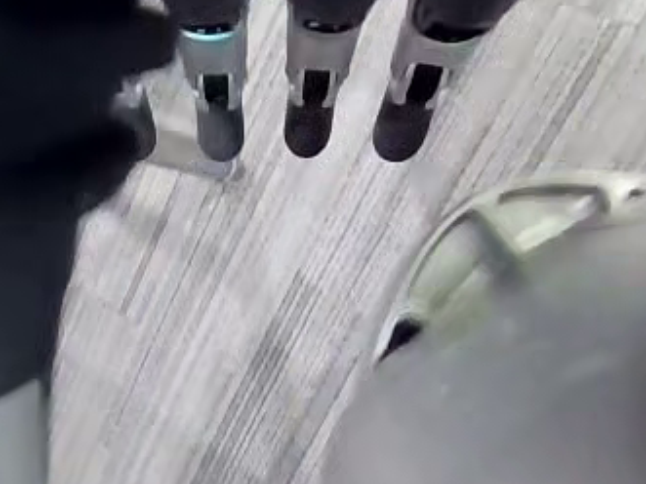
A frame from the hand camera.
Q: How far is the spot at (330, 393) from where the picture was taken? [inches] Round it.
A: Depth: 23 inches.
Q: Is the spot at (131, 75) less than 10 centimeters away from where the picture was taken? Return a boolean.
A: true
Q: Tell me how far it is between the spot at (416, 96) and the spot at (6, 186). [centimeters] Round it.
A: ~12 centimeters
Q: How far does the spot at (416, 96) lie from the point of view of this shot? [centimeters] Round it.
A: The camera is 15 centimeters from the spot at (416, 96).
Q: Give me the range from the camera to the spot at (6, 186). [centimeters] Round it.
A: It's 5 centimeters away.
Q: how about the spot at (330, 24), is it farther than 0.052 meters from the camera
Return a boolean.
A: true
